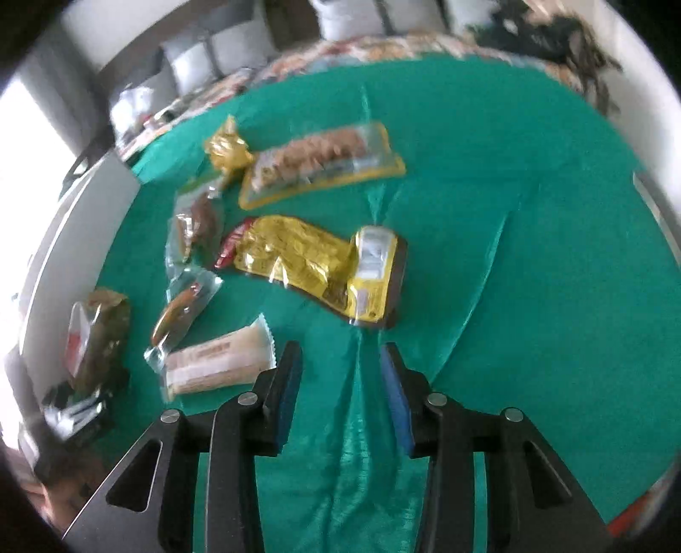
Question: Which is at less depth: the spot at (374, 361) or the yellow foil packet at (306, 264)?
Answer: It looks like the spot at (374, 361) is nearer.

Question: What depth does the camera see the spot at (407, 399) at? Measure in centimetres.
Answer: The spot at (407, 399) sits about 8 cm away.

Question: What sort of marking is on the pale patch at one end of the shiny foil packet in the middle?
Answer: It looks like a printed label with dark lines, possibly a barcode.

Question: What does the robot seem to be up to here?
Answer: Probably picking up packaged snacks

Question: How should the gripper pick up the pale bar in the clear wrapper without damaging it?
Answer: Close the jaws gently across its narrow sides so the bar doesn't get crushed.

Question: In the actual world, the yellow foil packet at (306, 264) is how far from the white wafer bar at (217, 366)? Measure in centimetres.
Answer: They're about 9 cm apart.

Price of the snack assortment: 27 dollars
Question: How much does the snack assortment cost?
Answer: 27 dollars

